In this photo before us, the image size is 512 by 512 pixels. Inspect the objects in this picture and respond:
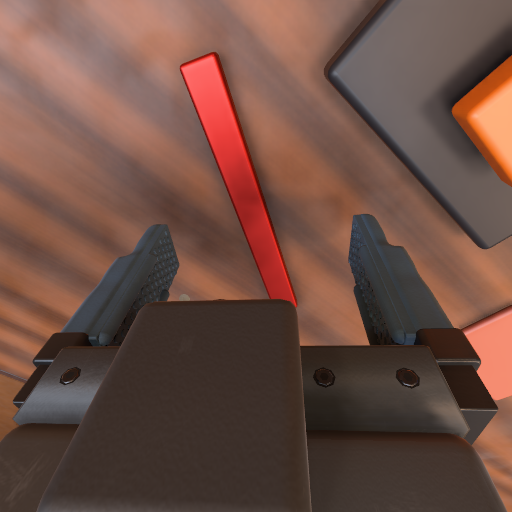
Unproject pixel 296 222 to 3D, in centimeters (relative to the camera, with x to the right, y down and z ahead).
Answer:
(2.5, -2.0, 17.9)

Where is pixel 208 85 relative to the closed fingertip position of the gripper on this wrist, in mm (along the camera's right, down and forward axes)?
(-23, -69, -27)

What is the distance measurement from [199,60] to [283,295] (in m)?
0.144

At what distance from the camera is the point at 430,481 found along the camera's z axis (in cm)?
4.8

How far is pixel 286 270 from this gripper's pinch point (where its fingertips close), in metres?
0.044

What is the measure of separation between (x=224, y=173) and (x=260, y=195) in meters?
0.023

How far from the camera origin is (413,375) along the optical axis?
64 mm

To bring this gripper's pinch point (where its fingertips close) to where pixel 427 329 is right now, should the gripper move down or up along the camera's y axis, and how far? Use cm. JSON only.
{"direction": "down", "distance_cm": 2.9}

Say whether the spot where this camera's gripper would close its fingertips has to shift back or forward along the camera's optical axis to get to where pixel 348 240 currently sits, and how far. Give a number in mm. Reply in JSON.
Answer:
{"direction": "forward", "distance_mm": 26}

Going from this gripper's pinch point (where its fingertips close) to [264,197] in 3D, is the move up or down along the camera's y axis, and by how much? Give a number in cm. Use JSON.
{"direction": "up", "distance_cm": 2.6}

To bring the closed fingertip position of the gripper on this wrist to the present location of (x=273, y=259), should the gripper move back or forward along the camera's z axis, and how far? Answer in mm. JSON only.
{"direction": "forward", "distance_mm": 29}

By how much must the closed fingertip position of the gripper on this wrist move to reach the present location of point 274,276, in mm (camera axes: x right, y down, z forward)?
(10, 21, 37)

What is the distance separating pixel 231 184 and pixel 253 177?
1.3 cm

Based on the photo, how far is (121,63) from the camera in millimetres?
135

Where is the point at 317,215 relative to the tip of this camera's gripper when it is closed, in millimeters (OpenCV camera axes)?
(35, -17, 17)

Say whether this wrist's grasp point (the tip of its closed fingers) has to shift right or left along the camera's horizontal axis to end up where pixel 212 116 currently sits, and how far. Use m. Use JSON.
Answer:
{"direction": "left", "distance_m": 0.023}

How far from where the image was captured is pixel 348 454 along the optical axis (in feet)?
0.171

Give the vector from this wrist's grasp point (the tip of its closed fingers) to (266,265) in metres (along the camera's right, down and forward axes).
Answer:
(0.005, 0.014, 0.032)

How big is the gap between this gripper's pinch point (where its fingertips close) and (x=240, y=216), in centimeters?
2.2

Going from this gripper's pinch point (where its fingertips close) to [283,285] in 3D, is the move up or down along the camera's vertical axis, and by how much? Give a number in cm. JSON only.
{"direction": "down", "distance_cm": 2.8}
